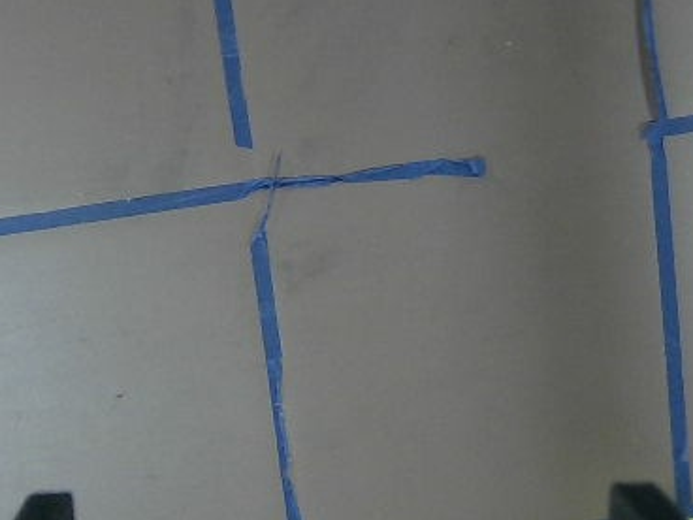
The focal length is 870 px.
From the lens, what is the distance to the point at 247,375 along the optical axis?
1.723 ft

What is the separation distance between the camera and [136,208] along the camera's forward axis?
49.6 centimetres

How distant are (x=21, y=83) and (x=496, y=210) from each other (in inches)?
11.16

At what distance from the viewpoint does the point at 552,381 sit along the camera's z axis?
551 millimetres

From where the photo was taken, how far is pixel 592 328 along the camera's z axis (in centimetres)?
54.8

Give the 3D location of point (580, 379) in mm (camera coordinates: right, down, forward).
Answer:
(142, 72, 553)

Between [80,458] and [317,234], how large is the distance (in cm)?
19.5

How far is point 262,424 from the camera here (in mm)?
533

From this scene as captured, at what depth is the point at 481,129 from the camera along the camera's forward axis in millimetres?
514

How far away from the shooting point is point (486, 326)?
53.9cm

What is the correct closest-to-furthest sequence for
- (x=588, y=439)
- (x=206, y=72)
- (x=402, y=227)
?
(x=206, y=72) → (x=402, y=227) → (x=588, y=439)

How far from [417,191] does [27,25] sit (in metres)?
0.242

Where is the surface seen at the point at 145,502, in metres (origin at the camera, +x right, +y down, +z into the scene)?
(-0.121, 0.146, 0.533)

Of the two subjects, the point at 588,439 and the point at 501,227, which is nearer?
the point at 501,227

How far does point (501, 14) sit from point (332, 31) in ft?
0.322

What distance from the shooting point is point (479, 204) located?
0.523 m

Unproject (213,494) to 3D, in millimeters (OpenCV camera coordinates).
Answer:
(-81, 142, 538)

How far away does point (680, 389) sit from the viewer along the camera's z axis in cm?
56.4

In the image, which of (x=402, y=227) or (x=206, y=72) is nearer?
(x=206, y=72)

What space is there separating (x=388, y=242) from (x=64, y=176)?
19.2 cm

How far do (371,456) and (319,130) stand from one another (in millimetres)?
201

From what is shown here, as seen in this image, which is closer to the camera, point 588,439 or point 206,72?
point 206,72

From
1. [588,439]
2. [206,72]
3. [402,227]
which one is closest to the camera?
[206,72]
